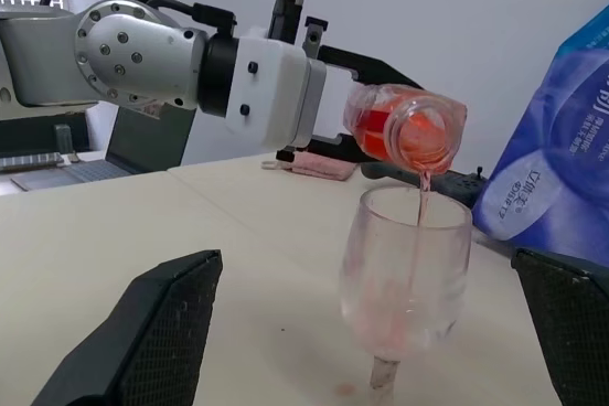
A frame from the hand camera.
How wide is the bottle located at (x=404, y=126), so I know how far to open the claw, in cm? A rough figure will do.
About 4 cm
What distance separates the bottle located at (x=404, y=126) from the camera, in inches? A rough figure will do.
About 9 in
